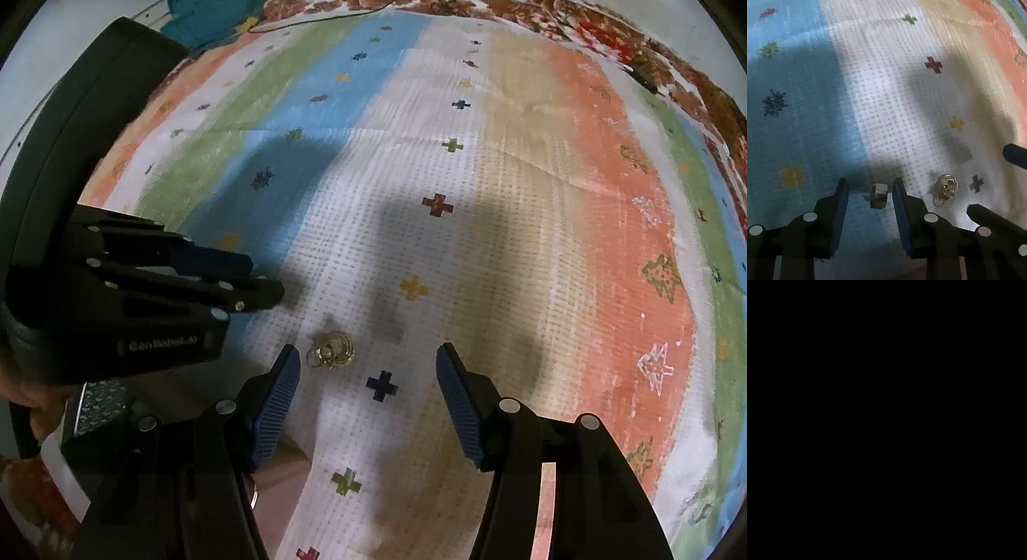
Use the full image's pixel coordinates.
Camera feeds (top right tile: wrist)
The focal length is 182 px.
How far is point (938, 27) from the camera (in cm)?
16.2
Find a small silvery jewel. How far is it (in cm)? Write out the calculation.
Location: (879, 195)
Edge pixels: (878, 208), (879, 182)
Size in the image = √((879 - 878)² + (208 - 182)²) = 26 px
Real size ≈ 1.8 cm
Depth = focal length × real size / size in the image = 182 × 1.8 / 26 = 12.6 cm
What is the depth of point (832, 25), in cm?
14.3
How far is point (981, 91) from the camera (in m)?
0.16
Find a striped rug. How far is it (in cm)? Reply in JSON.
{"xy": [837, 77], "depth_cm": 13.5}
